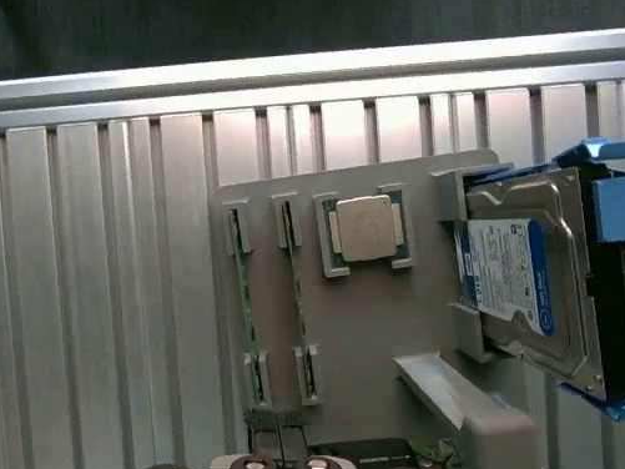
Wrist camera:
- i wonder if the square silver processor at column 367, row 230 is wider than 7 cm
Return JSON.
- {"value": false}
